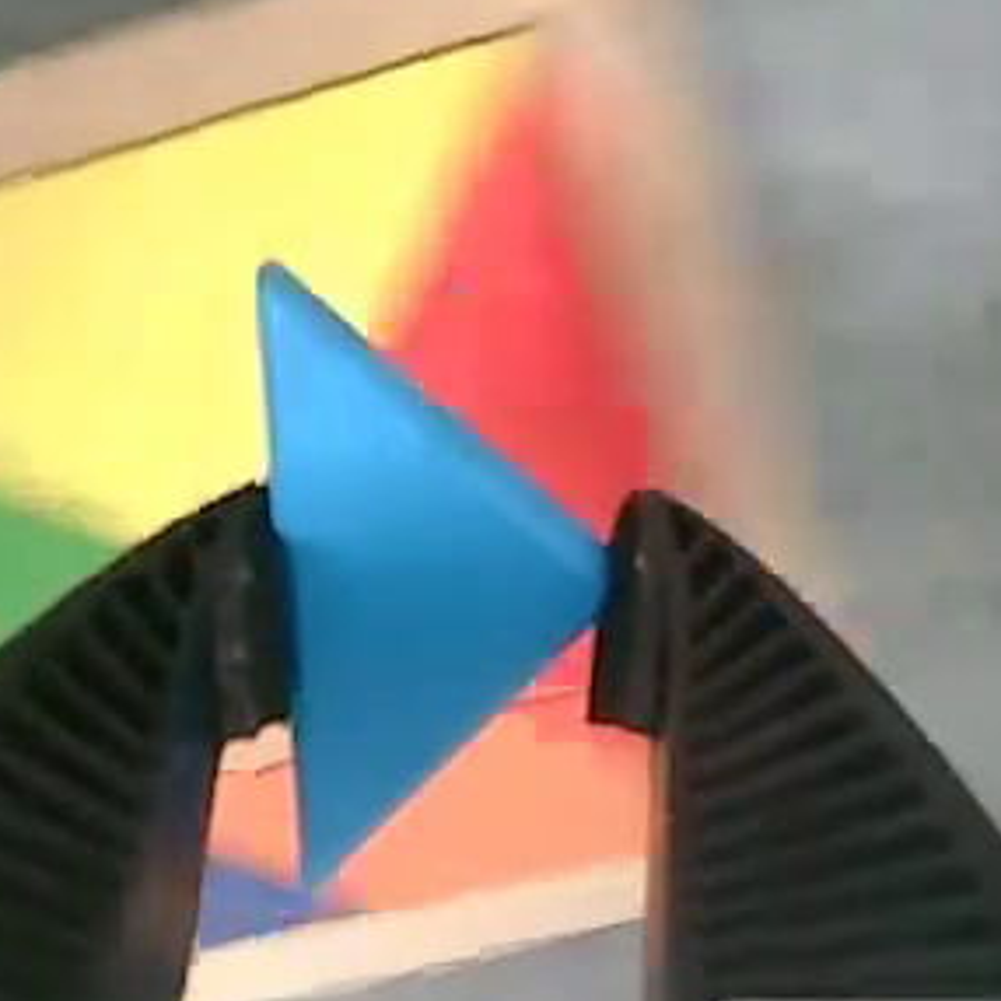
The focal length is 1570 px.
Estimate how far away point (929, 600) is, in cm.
19.3
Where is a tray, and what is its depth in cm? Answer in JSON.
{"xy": [36, 103], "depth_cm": 15.4}
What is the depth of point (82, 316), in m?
0.162
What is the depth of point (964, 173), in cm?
17.3
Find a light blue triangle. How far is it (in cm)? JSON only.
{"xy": [376, 439], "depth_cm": 11.8}
